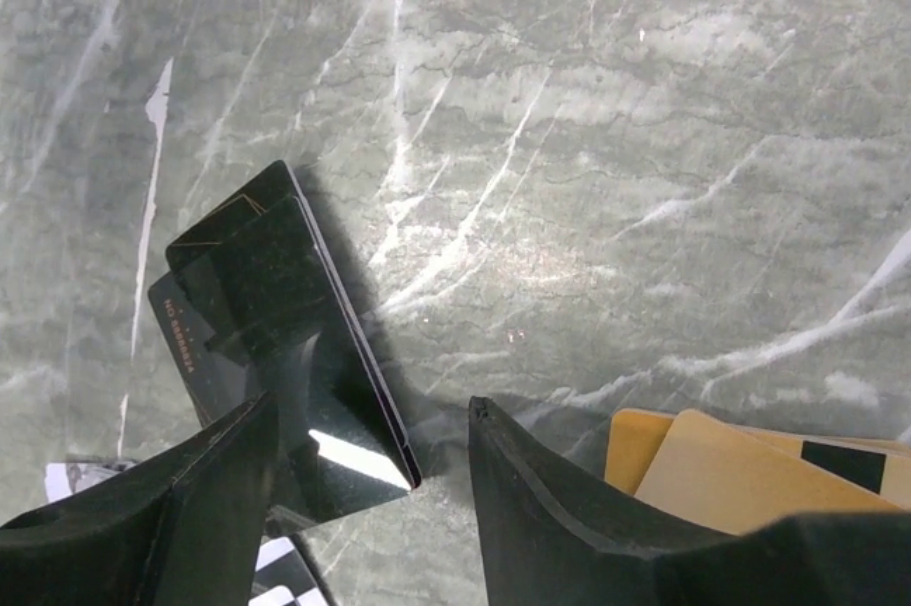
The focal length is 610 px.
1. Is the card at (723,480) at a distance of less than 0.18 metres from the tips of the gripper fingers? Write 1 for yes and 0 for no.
1
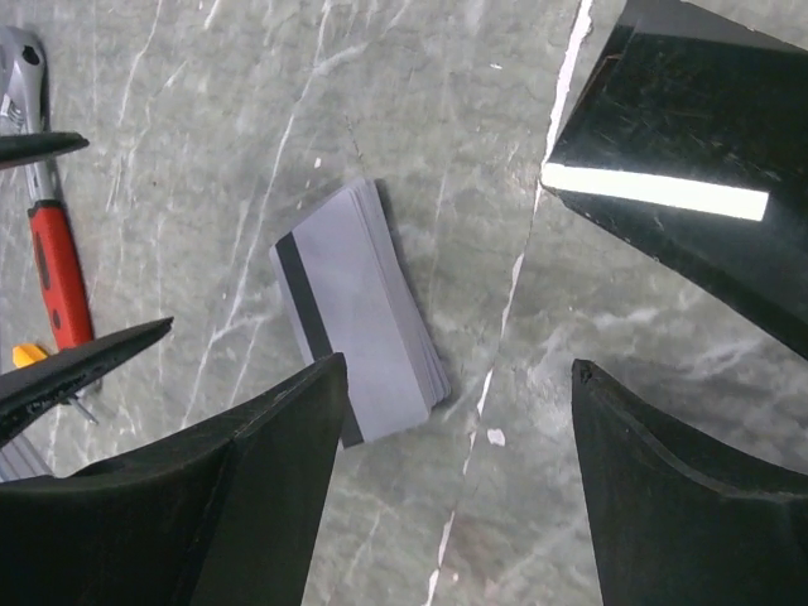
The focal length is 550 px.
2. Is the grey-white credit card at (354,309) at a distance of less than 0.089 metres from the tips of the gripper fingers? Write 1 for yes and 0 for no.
1
